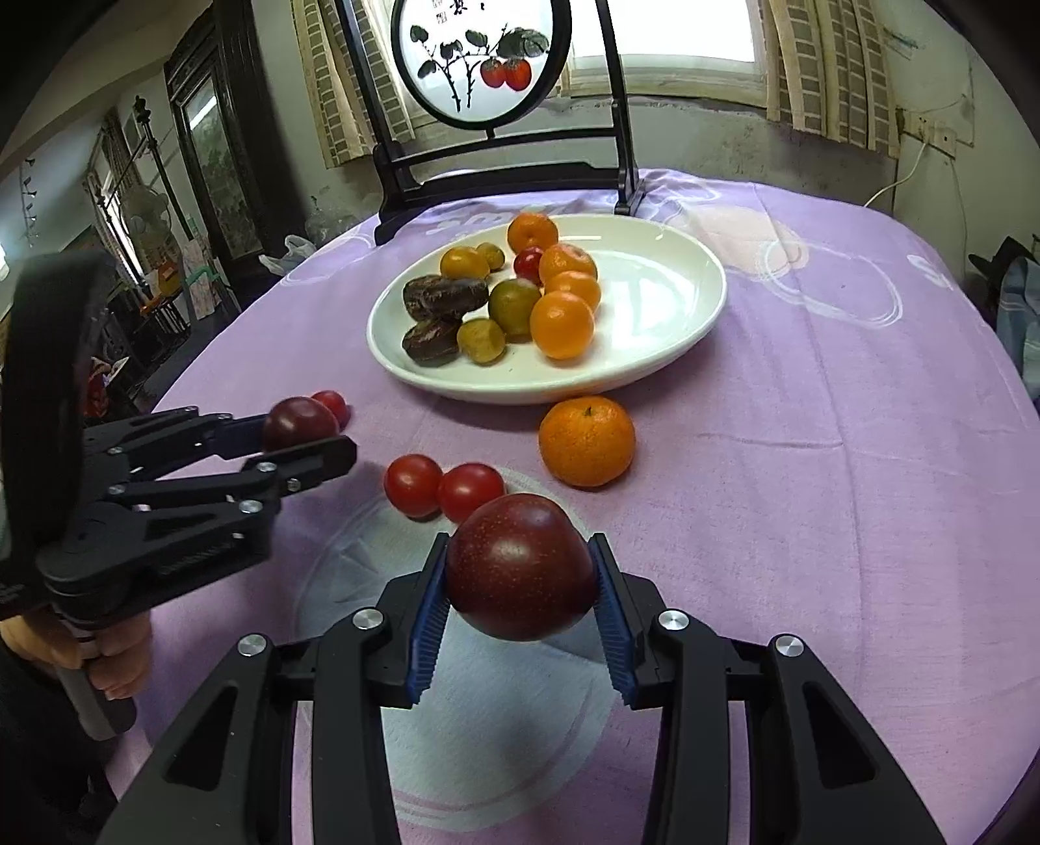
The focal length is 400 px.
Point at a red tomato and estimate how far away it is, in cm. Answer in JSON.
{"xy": [409, 482], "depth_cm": 17.7}
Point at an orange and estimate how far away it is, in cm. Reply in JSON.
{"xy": [586, 438], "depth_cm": 16.8}
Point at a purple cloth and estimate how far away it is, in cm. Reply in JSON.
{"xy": [836, 473], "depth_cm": 15.8}
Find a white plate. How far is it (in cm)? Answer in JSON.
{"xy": [662, 283], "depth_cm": 27.3}
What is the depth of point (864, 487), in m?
0.148
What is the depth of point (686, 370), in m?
0.223
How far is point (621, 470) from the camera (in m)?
0.175
